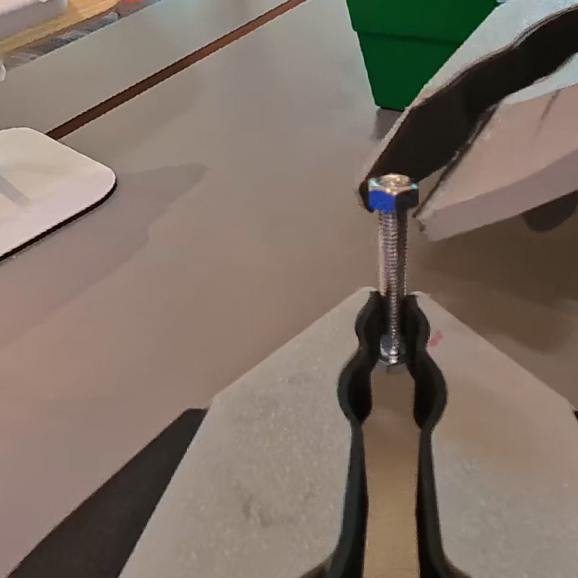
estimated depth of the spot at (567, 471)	7.6 centimetres
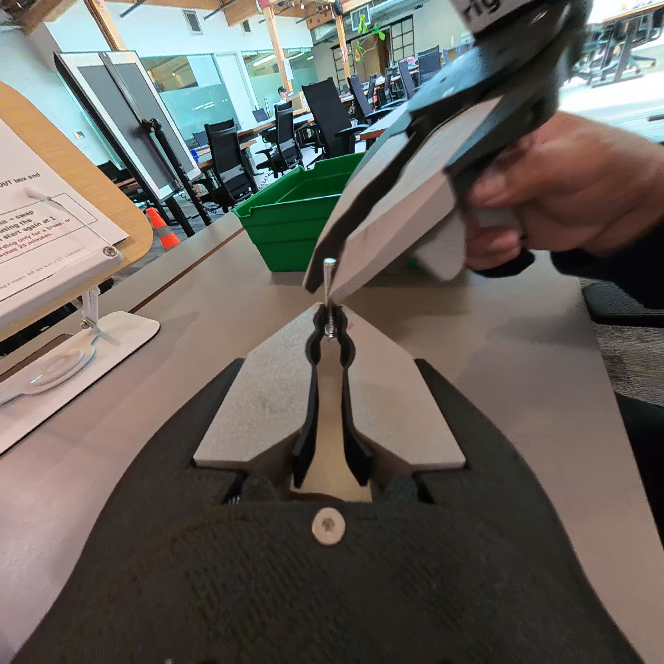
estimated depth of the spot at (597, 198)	15.1 centimetres
